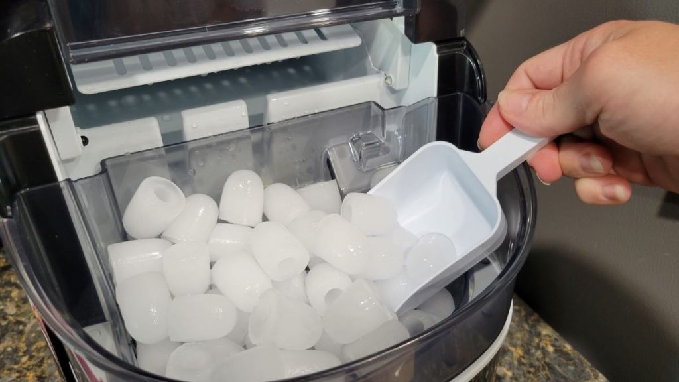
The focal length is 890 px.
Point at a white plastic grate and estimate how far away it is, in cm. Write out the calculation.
Pixel: (209, 59)
Endpoints: (75, 79), (357, 34)
Span in pixels = √((357 - 75)² + (79 - 34)²) = 286 px
Actual span ≈ 13.8 cm
Depth = focal length × actual span / span in pixels = 890 × 13.8 / 286 = 42.9 cm
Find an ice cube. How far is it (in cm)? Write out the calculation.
Pixel: (356, 312)
Endpoints: (327, 331), (379, 297)
Span in pixels = √((379 - 327)² + (331 - 297)²) = 62 px
Actual span ≈ 2.8 cm
Depth = focal length × actual span / span in pixels = 890 × 2.8 / 62 = 40.2 cm
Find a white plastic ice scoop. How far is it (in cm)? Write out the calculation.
Pixel: (449, 211)
Endpoints: (392, 307), (514, 129)
Span in pixels = √((514 - 392)² + (307 - 129)²) = 216 px
Actual span ≈ 10.7 cm
Depth = focal length × actual span / span in pixels = 890 × 10.7 / 216 = 44.1 cm
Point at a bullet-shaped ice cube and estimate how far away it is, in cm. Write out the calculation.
Pixel: (284, 322)
Endpoints: (250, 314), (321, 331)
Span in pixels = √((321 - 250)² + (331 - 314)²) = 73 px
Actual span ≈ 3.2 cm
Depth = focal length × actual span / span in pixels = 890 × 3.2 / 73 = 39.0 cm
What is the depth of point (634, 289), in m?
0.485
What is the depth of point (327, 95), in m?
0.459
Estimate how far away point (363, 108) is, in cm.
46.6
